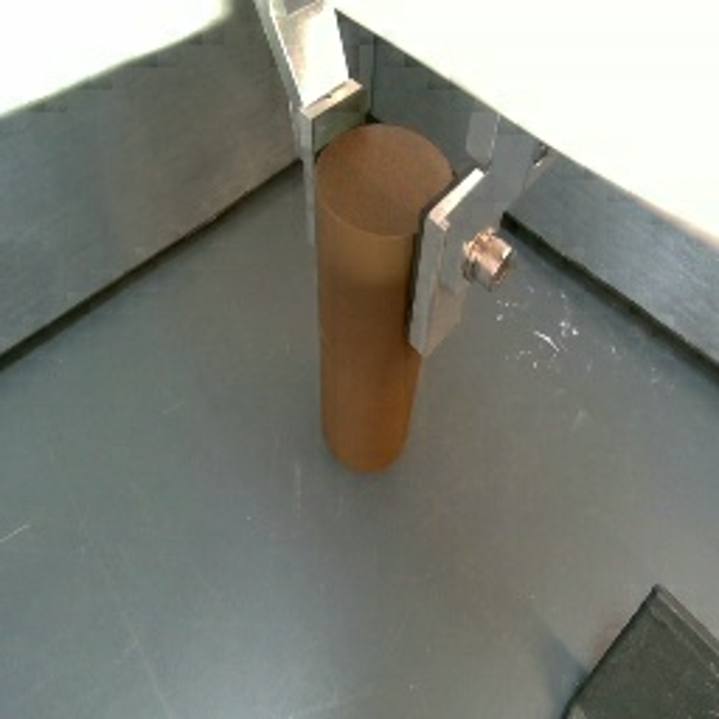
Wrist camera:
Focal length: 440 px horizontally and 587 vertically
**From where this photo was taken, how far away is pixel x=147, y=428?**
20.3cm

**Let me check the distance from pixel x=439, y=82 to pixel x=259, y=512.**
23.2cm

**Is the camera closer to pixel x=287, y=647 than to pixel x=439, y=82?**
yes

**Compared with pixel x=99, y=198, is pixel x=259, y=512 closer to the camera?**
yes

